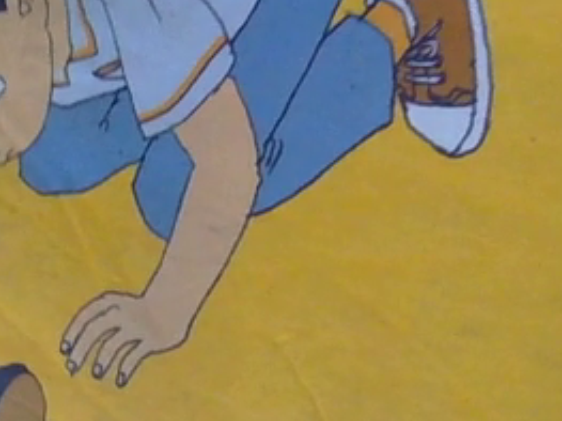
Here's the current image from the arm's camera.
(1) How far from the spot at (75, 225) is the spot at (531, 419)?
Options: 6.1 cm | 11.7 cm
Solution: 6.1 cm
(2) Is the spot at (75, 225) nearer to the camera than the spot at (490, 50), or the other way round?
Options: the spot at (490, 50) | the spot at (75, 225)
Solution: the spot at (490, 50)
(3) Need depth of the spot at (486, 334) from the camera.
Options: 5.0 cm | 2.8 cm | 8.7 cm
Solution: 8.7 cm
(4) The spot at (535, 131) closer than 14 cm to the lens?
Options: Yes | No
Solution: Yes
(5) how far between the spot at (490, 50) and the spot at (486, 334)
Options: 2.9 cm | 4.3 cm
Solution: 2.9 cm
